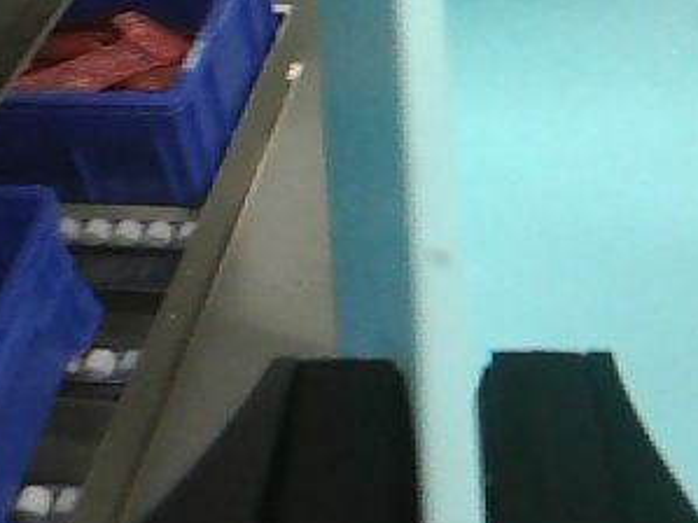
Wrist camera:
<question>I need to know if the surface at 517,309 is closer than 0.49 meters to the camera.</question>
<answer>yes</answer>
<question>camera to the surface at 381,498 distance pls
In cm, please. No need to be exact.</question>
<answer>around 10 centimeters</answer>
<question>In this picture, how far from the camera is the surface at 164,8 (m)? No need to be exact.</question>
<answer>around 1.46 meters</answer>
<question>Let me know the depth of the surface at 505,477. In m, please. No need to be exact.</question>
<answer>around 0.09 meters</answer>
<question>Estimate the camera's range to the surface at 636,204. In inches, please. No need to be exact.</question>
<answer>around 9 inches</answer>
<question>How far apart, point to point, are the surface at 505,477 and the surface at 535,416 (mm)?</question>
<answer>around 8 millimeters</answer>
